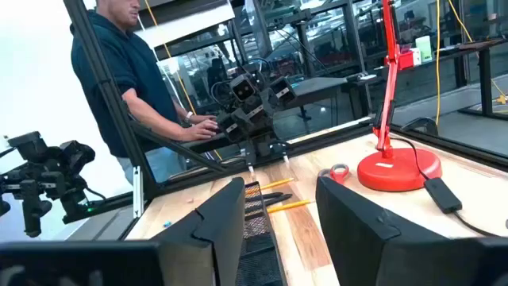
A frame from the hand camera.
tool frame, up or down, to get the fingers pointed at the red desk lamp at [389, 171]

Down.

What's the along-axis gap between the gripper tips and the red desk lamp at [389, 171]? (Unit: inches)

13.0 in.

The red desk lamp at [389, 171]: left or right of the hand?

Right.

